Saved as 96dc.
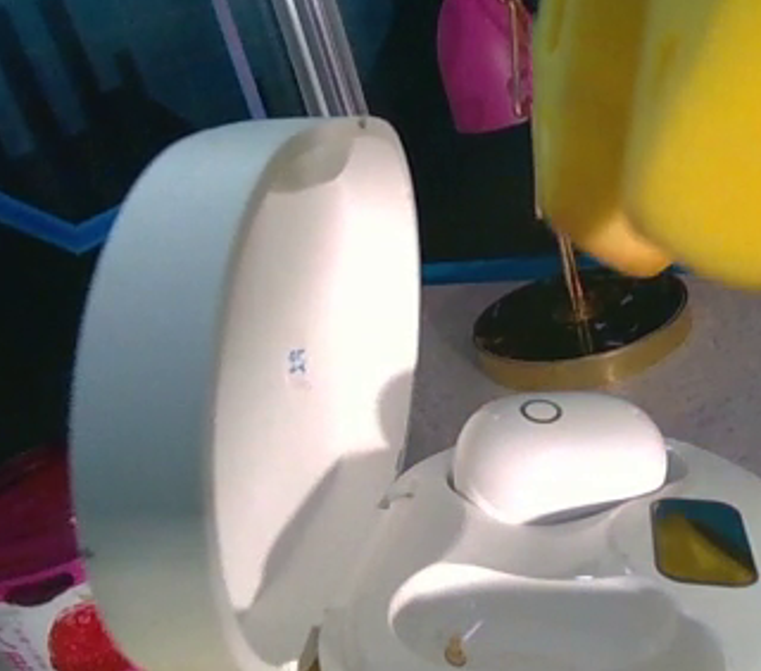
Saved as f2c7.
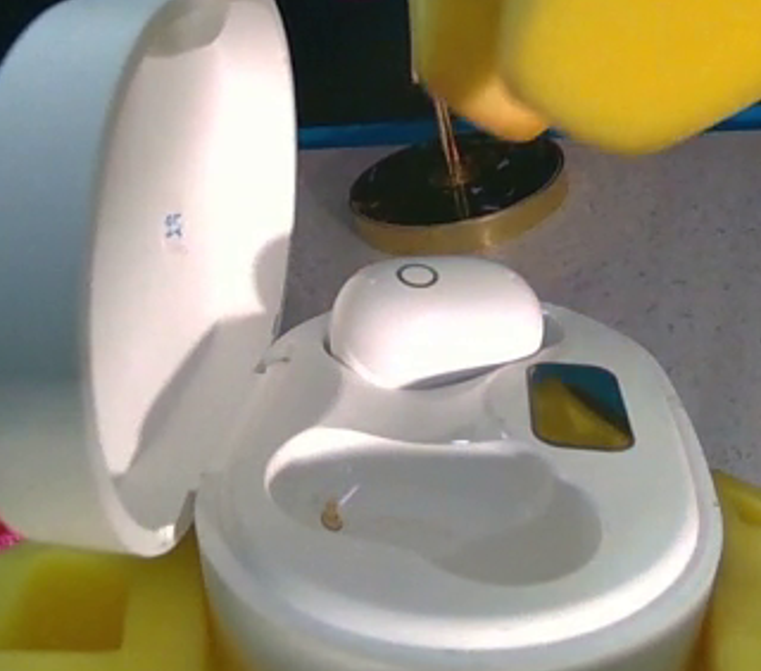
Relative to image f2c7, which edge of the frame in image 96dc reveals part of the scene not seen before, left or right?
left
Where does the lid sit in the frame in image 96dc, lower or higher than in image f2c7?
lower
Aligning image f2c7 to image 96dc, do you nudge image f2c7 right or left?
right
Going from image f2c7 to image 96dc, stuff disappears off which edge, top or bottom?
bottom
